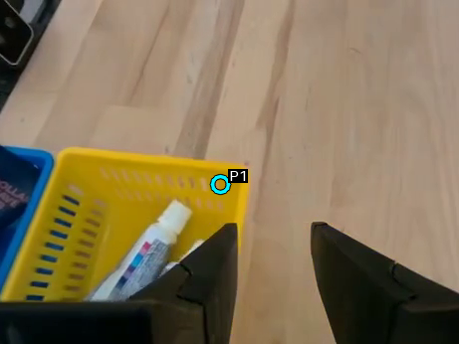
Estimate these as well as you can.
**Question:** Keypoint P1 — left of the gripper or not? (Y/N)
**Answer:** Y

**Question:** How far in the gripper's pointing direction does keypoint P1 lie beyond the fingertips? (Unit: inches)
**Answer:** about 3.0 inches

